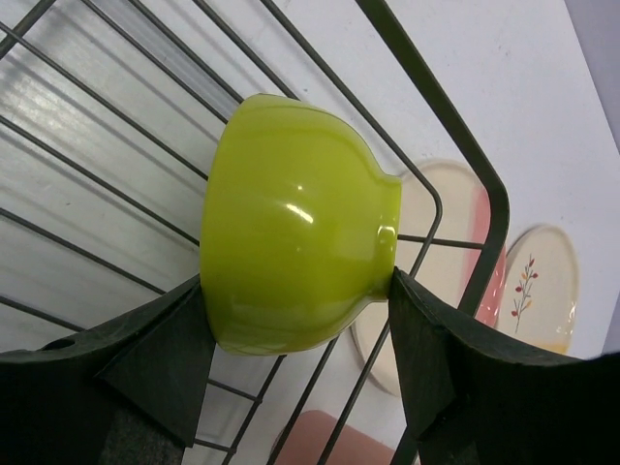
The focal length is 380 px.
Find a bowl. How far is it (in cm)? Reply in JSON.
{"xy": [291, 243], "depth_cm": 11.4}
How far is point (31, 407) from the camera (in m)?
0.05
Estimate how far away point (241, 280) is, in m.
0.12
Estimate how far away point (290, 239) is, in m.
0.11
